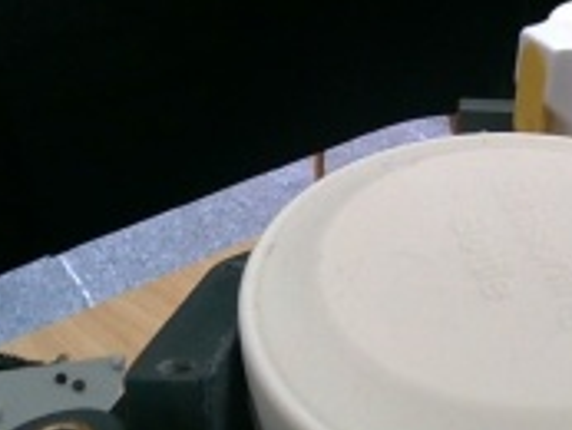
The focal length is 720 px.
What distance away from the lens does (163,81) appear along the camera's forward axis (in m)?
1.165

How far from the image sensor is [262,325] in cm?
7.2

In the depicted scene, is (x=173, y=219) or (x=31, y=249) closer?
(x=31, y=249)

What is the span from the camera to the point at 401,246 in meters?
0.077

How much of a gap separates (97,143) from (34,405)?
96.3 centimetres

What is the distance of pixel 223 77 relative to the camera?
3.966 feet

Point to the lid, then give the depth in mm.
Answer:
(530,309), 67 mm

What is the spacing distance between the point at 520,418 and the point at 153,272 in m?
1.542

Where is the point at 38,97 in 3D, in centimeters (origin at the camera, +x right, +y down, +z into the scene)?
(-33.2, -16.0, 109.4)

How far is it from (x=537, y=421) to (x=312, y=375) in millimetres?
20

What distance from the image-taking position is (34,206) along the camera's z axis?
1156 millimetres

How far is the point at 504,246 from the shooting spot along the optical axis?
7.4 centimetres

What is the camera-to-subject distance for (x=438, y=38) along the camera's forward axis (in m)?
1.366

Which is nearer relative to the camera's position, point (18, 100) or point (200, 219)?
point (18, 100)

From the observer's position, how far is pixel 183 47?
3.799 feet

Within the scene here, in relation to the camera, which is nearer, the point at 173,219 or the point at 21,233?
the point at 21,233

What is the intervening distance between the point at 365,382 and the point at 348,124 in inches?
51.80

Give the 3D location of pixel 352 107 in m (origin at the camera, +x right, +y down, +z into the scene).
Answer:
(0.126, -0.198, 1.348)
